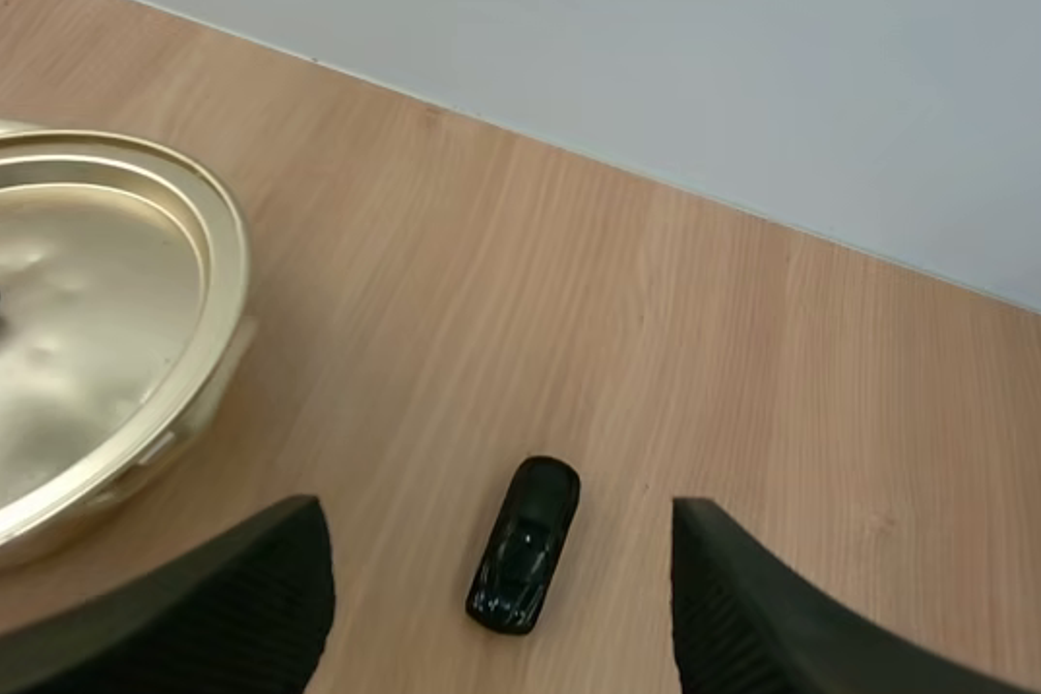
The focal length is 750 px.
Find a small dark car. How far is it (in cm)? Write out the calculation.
Position in the image: (514, 572)
Endpoints: (494, 628), (554, 460)
Size in the image = √((554 − 494)² + (628 − 460)²) = 178 px
Physical size ≈ 6.6 cm
Distance = focal length × physical size / size in the image = 750 × 6.6 / 178 = 27.8 cm
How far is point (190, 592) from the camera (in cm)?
8.4
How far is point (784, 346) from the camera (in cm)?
38.4
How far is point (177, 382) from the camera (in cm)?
20.8
